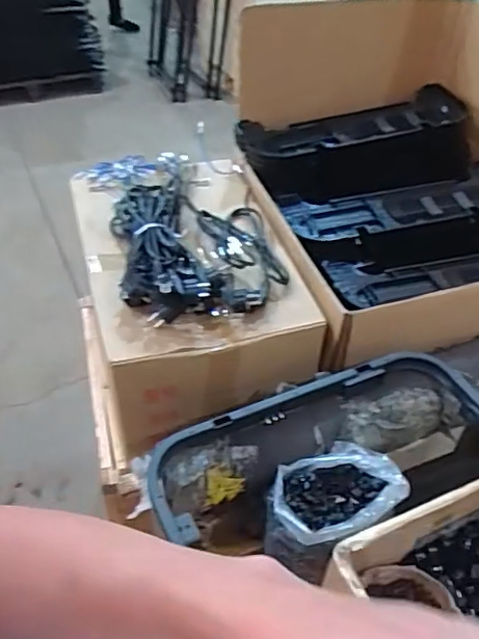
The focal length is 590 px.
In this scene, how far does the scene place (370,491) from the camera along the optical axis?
31.91 inches

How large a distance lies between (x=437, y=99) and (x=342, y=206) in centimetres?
39.0

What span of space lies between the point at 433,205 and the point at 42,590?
102.8 cm

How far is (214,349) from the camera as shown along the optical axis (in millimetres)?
886

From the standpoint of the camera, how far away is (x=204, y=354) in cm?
87.8

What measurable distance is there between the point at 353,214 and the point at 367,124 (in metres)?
0.24

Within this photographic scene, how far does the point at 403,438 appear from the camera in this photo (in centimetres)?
90.3

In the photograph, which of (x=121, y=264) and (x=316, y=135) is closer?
(x=121, y=264)

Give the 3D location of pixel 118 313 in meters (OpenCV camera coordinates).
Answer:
(-0.188, -0.007, 0.930)

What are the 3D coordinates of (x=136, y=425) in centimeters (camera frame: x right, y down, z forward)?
(-16.2, 17.0, 92.4)

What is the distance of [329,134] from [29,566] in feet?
3.42

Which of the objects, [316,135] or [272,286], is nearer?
[272,286]

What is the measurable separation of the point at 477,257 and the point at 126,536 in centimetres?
92.9

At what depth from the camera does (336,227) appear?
43.99 inches

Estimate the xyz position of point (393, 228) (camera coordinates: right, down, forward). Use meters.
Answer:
(0.289, -0.168, 1.118)

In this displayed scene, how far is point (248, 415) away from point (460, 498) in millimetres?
310

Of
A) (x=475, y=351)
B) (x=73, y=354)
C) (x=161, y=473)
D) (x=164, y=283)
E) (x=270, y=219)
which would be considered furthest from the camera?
(x=73, y=354)

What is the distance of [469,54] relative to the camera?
126.5cm

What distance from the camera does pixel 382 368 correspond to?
89.7cm

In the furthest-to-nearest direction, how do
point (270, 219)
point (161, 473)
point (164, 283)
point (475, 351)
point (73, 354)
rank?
point (73, 354) → point (270, 219) → point (475, 351) → point (164, 283) → point (161, 473)

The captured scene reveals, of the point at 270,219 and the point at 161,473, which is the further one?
the point at 270,219

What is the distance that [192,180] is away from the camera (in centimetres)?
123.6

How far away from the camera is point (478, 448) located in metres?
1.08
